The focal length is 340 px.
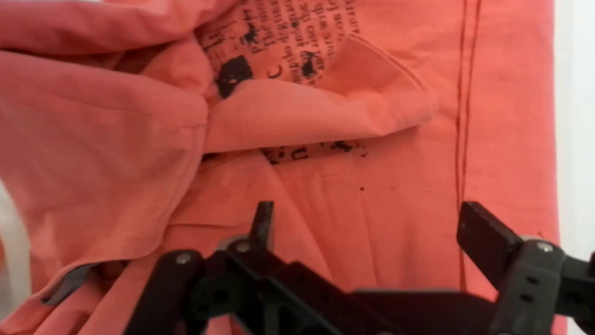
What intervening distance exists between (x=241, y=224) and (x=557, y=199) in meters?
0.193

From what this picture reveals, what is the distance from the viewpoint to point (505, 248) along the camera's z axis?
0.409 ft

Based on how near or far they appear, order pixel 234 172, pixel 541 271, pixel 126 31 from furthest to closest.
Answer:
pixel 234 172 > pixel 126 31 > pixel 541 271

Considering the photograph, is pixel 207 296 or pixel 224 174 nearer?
pixel 207 296

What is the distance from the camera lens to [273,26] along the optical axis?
0.714ft

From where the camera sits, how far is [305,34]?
0.707 ft

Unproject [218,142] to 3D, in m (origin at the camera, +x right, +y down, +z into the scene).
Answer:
(-0.049, -0.016, 0.209)

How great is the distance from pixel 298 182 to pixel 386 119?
7.2 centimetres

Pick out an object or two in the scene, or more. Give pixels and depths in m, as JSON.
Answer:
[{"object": "clothing", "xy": [409, 172], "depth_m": 0.220}]

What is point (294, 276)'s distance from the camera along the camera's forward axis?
93 millimetres

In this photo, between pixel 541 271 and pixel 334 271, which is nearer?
pixel 541 271

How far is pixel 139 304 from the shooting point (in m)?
0.089

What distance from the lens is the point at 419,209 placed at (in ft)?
0.721

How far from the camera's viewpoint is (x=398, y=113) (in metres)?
0.199

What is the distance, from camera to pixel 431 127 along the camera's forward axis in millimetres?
214

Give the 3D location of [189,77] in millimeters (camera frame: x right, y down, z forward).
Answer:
(-66, -56, 209)

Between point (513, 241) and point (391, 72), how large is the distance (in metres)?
0.116

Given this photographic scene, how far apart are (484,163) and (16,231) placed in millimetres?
366
